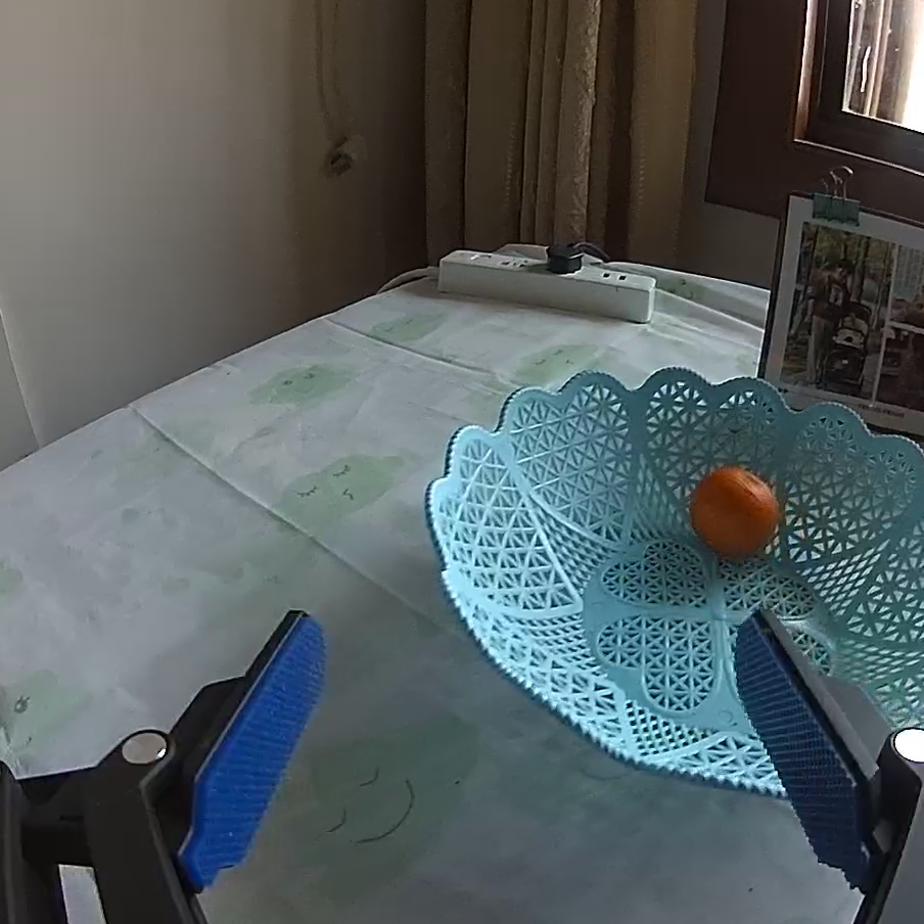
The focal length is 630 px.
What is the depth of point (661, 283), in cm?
56.9
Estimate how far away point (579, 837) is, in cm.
15.6
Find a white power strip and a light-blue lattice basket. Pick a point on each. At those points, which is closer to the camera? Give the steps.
White power strip: pixel (547, 279), depth ≈ 50.8 cm
Light-blue lattice basket: pixel (859, 502), depth ≈ 25.6 cm
Compare the depths: 25.6 < 50.8
Closer to the camera: light-blue lattice basket
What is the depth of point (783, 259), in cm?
36.4
